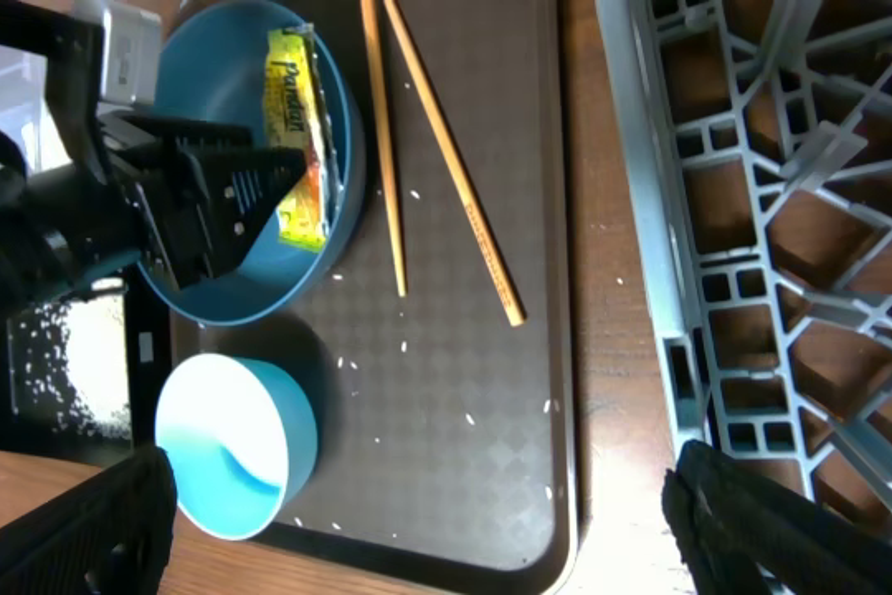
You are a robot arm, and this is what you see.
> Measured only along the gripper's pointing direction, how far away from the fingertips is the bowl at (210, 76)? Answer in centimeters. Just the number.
32.5
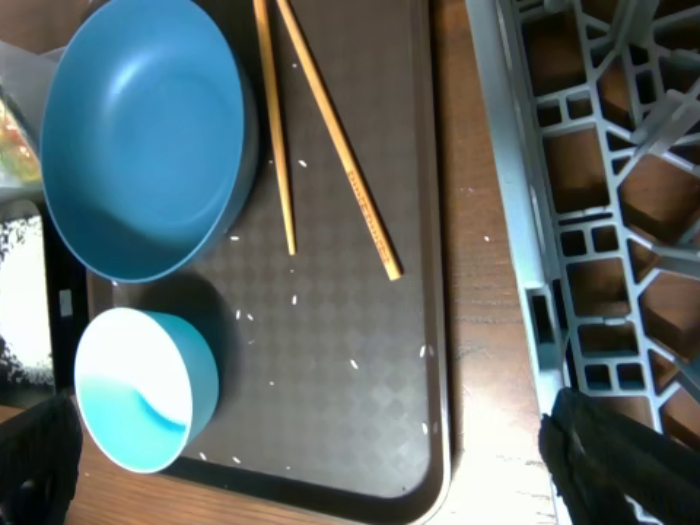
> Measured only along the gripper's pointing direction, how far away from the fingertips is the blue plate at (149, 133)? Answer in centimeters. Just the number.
31.2
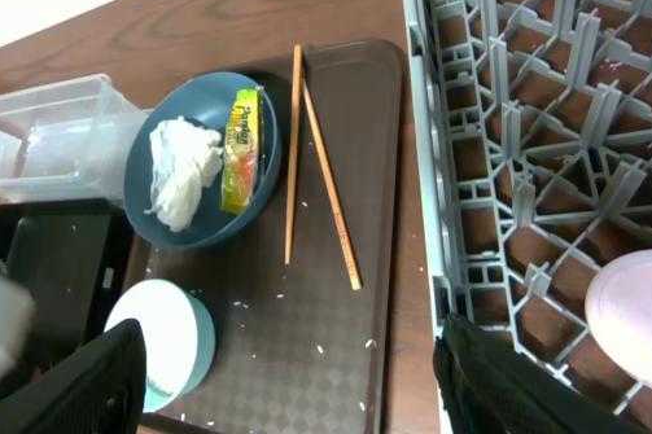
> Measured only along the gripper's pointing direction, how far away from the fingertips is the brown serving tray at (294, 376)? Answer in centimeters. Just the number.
19.7
